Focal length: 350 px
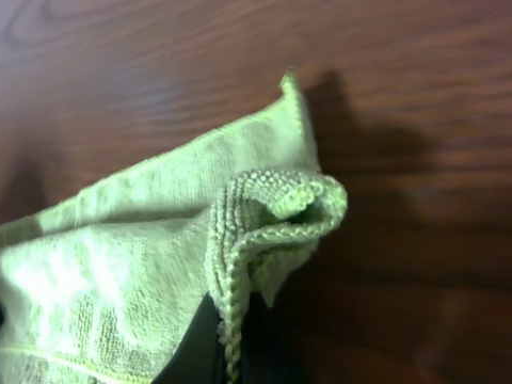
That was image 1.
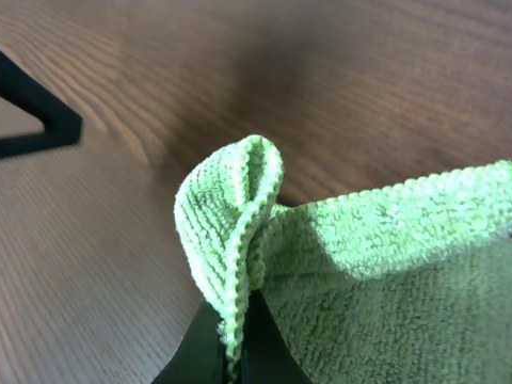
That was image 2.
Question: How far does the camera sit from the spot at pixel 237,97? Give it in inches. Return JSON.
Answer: {"estimate_in": 10}

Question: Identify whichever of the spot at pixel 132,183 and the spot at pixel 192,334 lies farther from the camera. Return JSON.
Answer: {"estimate": "spot at pixel 132,183"}

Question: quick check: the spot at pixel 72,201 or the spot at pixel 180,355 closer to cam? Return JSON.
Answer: {"estimate": "spot at pixel 180,355"}

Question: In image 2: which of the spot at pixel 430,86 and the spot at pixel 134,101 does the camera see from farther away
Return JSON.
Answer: {"estimate": "spot at pixel 134,101"}

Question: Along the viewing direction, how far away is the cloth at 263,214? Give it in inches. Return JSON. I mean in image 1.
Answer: {"estimate_in": 4}

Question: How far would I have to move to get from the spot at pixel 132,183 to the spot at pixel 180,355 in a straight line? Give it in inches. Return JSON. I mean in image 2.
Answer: {"estimate_in": 9}

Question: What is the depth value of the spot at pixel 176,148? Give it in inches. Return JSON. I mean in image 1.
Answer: {"estimate_in": 6}

